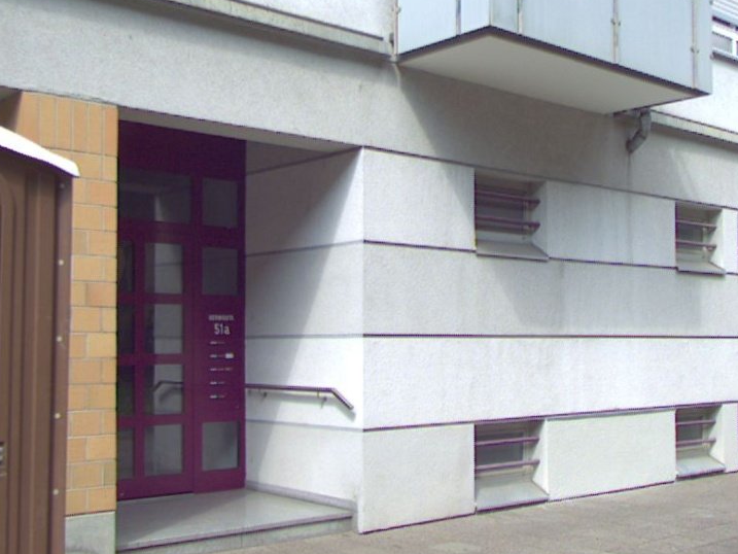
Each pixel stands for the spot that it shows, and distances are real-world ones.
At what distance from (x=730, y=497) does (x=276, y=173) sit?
4.93m

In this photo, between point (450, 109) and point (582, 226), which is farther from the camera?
point (582, 226)

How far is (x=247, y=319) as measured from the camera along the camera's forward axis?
8813 millimetres

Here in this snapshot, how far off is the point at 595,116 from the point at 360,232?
10.0 ft

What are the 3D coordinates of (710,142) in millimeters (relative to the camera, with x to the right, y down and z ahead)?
(3641, -1368, 10895)

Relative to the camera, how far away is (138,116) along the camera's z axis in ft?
22.3

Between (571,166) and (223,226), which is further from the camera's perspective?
(571,166)

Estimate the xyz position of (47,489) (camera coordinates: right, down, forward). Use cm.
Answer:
(-188, 120, 595)

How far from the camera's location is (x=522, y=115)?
29.2 ft

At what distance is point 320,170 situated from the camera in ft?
26.6

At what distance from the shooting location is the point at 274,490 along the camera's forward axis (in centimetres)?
841

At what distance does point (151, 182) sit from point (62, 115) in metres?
4.01

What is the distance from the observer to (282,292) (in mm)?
8453

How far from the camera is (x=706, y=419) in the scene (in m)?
10.8

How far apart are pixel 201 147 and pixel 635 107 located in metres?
4.19

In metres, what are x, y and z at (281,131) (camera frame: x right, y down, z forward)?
(-0.62, -0.99, 7.32)

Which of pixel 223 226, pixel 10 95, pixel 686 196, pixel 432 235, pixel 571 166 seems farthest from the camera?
pixel 686 196

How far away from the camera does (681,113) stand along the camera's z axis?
10.5 m

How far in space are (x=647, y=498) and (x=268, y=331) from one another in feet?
12.1

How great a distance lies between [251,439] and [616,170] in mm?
4226

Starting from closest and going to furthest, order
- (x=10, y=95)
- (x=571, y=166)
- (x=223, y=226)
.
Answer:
1. (x=10, y=95)
2. (x=223, y=226)
3. (x=571, y=166)

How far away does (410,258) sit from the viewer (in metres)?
8.00

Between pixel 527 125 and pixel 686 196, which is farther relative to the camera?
pixel 686 196
